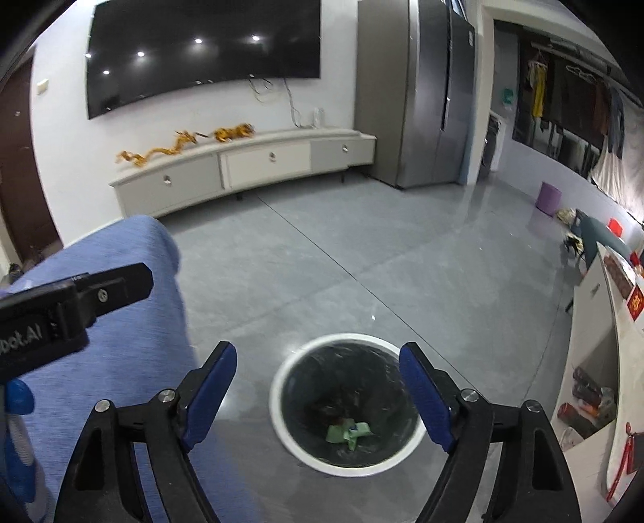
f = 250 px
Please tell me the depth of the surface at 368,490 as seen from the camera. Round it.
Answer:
0.41 m
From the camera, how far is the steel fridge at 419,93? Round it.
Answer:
1.24 m
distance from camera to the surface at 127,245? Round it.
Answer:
0.28 m
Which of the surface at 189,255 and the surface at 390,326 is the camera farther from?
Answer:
the surface at 189,255
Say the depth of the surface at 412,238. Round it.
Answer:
1.23 m
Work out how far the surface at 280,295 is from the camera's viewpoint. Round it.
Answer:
0.89 m
